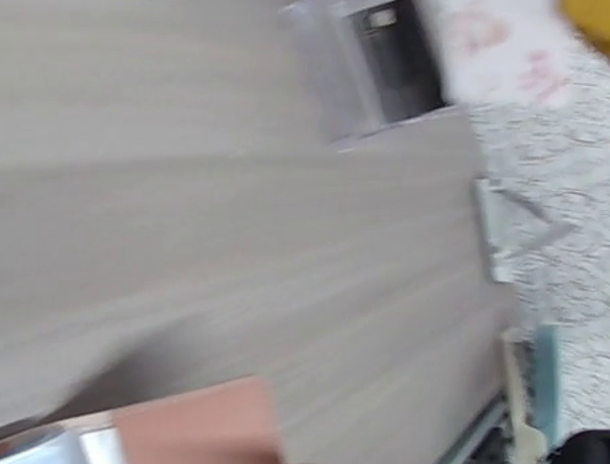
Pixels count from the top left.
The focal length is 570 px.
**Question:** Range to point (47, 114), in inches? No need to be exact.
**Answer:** about 8 in

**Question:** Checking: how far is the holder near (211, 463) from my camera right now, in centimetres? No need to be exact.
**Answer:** about 20 cm

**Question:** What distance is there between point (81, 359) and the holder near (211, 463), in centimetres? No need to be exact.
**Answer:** about 6 cm

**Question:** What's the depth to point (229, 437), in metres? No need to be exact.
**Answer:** about 0.20 m

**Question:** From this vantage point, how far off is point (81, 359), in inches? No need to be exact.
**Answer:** about 8 in

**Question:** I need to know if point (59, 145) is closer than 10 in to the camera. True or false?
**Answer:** true

